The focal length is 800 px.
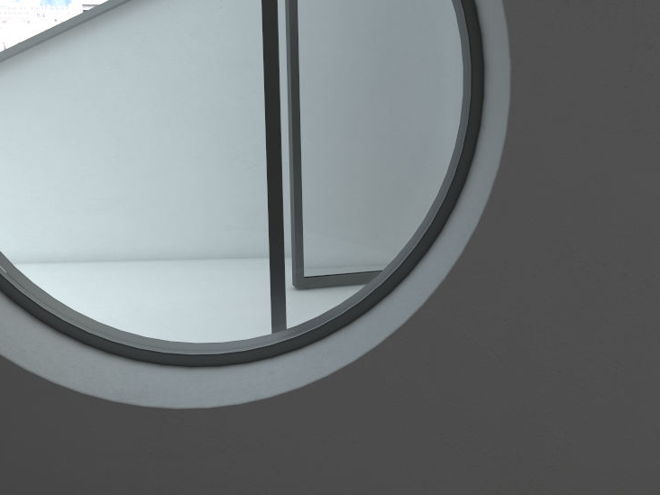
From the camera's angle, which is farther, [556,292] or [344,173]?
[344,173]

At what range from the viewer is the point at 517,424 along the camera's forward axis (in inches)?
75.0

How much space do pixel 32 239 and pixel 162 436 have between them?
20.7m

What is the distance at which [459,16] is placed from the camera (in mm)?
18680

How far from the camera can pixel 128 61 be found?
21.3 m

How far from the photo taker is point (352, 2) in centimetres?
4703

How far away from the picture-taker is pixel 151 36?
21.3m

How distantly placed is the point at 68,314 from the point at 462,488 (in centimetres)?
1798

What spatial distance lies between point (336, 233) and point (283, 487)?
47.0 metres

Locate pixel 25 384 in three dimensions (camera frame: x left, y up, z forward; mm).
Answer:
(705, -317, 1849)

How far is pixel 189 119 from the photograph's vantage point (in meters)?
21.8

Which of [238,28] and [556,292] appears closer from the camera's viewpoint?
[556,292]

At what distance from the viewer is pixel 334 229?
4886 cm

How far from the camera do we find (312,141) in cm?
4852

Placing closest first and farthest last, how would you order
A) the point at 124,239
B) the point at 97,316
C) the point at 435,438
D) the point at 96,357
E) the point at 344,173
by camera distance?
the point at 435,438, the point at 96,357, the point at 97,316, the point at 124,239, the point at 344,173

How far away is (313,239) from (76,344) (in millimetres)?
46793

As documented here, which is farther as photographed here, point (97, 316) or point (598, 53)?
point (97, 316)

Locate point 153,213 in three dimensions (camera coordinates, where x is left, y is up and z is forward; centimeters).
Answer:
(484, 94, 2184)

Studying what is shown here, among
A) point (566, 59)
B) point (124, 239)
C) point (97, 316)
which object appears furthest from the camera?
point (124, 239)

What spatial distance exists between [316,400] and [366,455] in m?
0.18

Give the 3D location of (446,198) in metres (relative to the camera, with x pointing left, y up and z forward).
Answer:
(-0.30, 0.13, 2.06)

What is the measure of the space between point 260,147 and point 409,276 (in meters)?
20.3

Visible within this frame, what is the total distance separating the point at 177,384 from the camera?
6.58 ft
